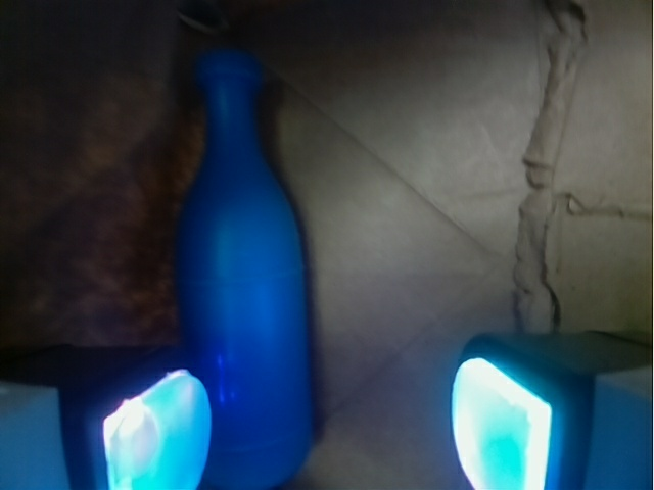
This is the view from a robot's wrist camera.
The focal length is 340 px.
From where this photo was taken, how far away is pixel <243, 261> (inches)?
3.2 inches
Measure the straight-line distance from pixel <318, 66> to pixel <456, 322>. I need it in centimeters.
7.9 centimeters
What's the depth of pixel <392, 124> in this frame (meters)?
0.088 meters
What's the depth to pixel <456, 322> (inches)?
3.4 inches
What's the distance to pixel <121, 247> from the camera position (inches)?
3.4 inches
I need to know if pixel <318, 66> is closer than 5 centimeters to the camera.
No
